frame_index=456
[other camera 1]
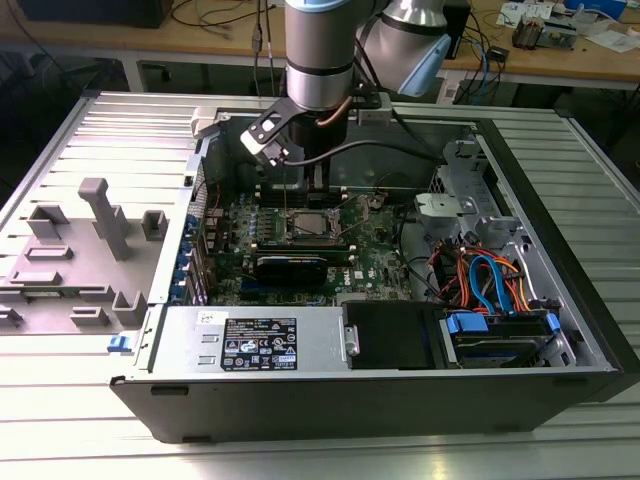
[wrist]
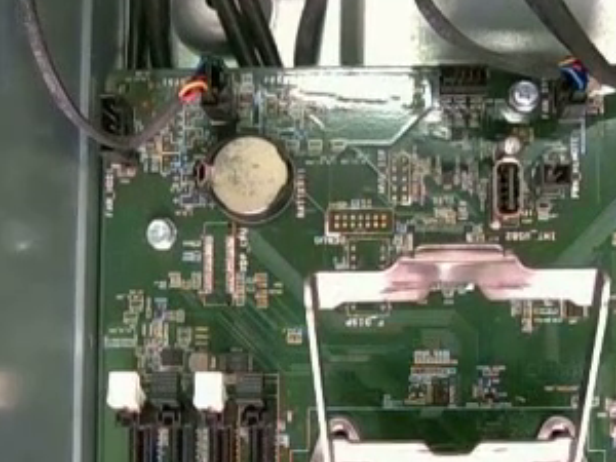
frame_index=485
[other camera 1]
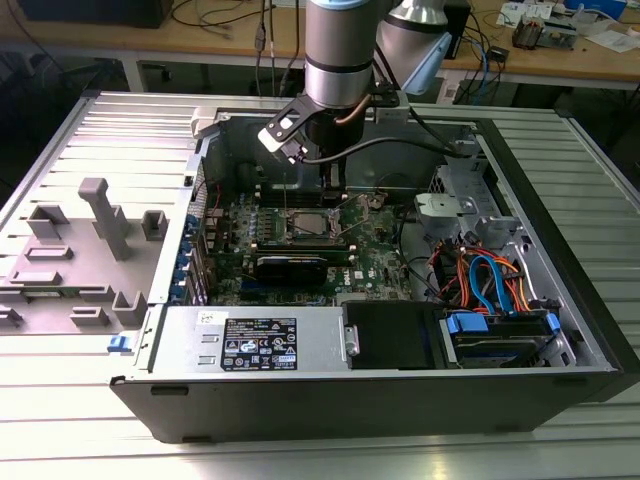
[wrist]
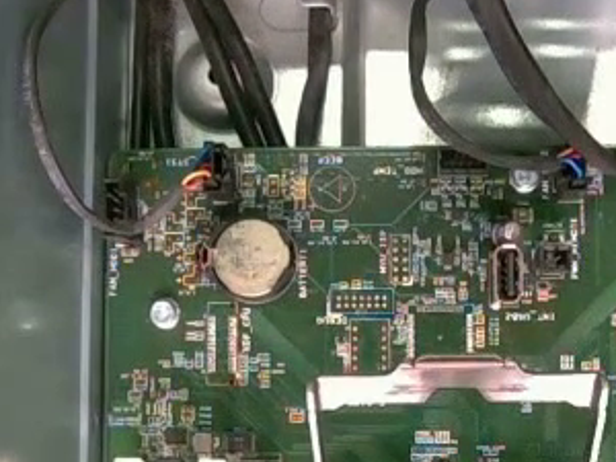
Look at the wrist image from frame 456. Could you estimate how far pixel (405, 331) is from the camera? I'd estimate 20.6 centimeters.
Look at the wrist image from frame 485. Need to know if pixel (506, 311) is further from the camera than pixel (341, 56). No.
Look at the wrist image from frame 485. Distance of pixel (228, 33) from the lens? Roughly 23.5 centimeters.
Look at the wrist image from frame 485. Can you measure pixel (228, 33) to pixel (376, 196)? ~6.3 centimeters
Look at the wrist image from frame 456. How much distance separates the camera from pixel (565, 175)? Depth: 19.9 centimeters.
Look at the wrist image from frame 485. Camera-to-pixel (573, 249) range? The depth is 20.6 centimeters.
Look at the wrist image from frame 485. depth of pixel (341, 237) It's about 21.5 centimeters away.
